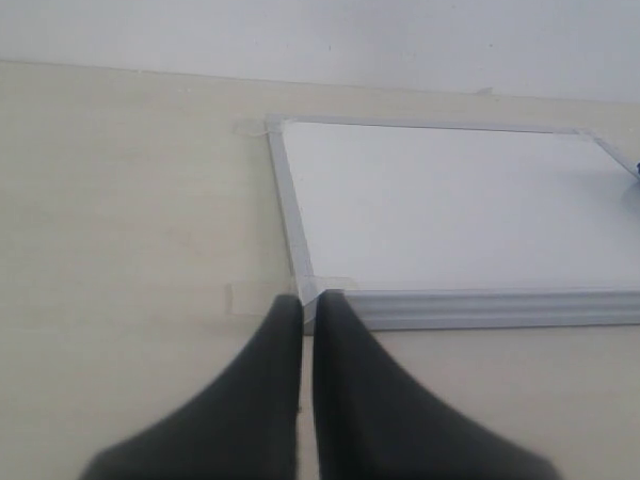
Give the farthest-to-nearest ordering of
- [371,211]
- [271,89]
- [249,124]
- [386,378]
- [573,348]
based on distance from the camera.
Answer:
[271,89]
[249,124]
[371,211]
[573,348]
[386,378]

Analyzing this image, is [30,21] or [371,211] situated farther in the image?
[30,21]

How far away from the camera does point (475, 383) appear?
0.320 m

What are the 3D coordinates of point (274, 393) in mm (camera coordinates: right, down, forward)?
(-7, 22, 77)

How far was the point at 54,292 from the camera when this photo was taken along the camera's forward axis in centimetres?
34.2

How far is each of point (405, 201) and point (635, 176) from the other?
0.873 feet

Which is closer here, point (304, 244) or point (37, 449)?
point (37, 449)

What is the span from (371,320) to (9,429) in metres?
0.199

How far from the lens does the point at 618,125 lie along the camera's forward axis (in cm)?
69.2

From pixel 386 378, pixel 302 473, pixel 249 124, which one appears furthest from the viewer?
pixel 249 124

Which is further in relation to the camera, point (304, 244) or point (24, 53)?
point (24, 53)

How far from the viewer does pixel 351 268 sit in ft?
1.232

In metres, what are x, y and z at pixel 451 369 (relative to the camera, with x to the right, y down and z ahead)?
(0.080, 0.079, 0.327)

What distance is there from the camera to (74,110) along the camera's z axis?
1.750 feet

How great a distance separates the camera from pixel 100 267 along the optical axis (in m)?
0.365

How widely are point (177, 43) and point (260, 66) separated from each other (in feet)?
0.343

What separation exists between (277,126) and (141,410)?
1.115 ft

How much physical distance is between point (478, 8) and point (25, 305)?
1.955ft

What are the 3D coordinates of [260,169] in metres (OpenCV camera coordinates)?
(-0.055, -0.066, 0.484)

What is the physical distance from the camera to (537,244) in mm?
426

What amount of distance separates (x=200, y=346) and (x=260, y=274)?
72 mm

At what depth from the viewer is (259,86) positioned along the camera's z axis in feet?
2.146

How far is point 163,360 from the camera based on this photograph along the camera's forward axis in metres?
0.310
